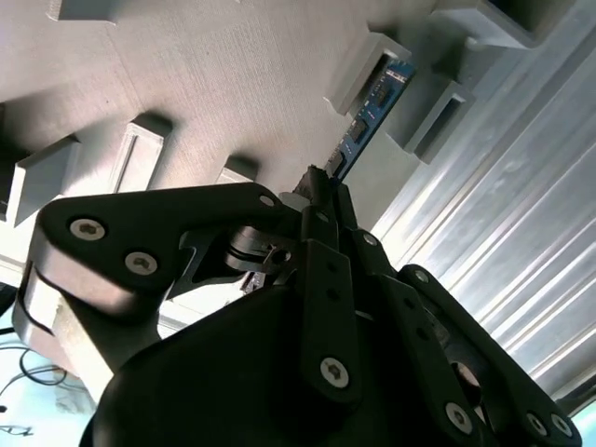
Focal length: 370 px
is the grey holder plate @ <234, 75> closer than 10 in to the camera
Return a boolean.
=> true
I'm checking: point <431, 228> further than 13 in from the camera? Return a boolean.
=> false
Estimate how far the grey holder plate @ <234, 75> lies from point <289, 131> in the physical scene.
=> 1.4 in
What is the depth value of point <356, 40>?
=> 6.5 in
